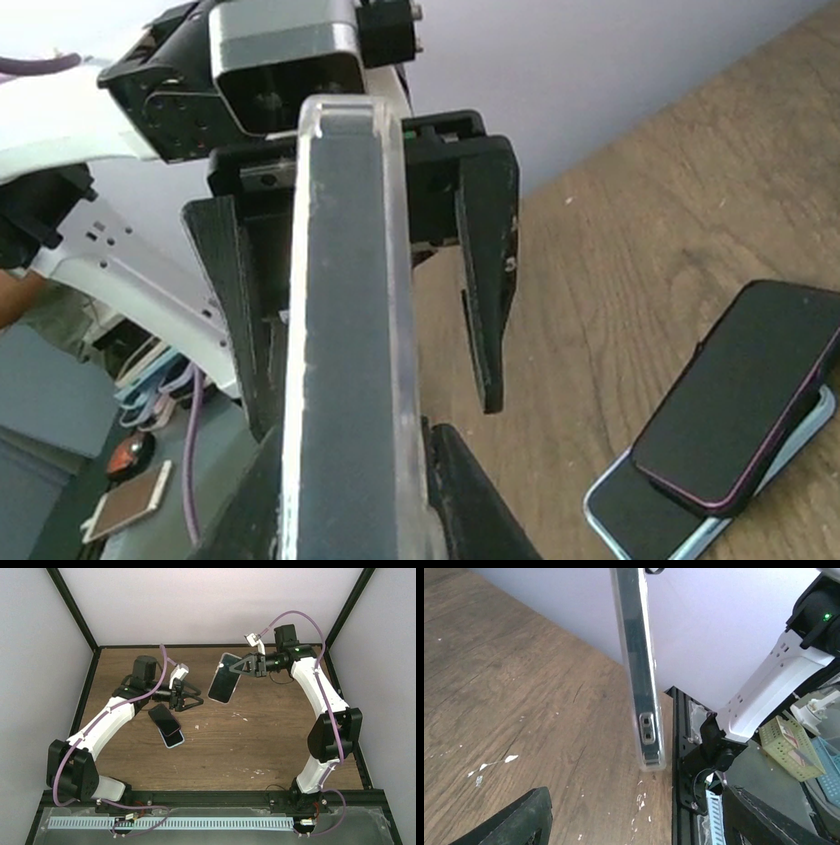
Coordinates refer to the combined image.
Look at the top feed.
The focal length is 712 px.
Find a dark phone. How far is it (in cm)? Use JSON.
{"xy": [746, 395], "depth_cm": 40.8}
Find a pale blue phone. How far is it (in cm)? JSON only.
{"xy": [664, 531], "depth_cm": 40.2}
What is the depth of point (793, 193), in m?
0.52
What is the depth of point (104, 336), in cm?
157.8
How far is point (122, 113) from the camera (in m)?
0.36
